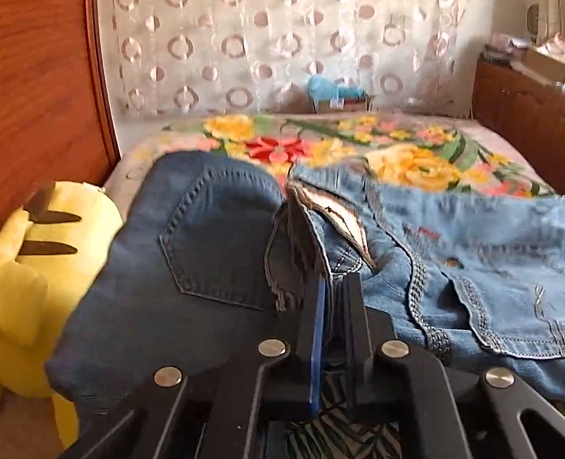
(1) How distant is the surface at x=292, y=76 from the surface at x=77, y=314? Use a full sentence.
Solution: The vector from the surface at x=77, y=314 to the surface at x=292, y=76 has a length of 192 cm.
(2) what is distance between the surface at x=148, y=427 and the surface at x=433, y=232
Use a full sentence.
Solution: A straight line from the surface at x=148, y=427 to the surface at x=433, y=232 would be 26 cm long.
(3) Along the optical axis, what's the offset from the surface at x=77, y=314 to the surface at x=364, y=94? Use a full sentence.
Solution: Measured from the camera, the surface at x=364, y=94 sits behind the surface at x=77, y=314 by 161 cm.
